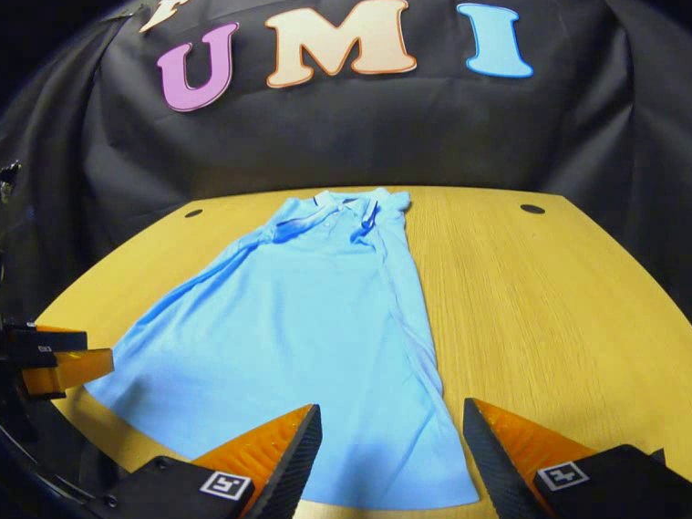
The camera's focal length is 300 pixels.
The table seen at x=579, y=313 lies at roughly 0.24 m from the camera.
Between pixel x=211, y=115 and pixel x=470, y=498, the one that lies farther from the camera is pixel x=211, y=115.
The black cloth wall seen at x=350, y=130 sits 0.64 m from the camera.
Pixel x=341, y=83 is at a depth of 0.56 m.
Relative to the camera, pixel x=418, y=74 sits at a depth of 0.52 m.
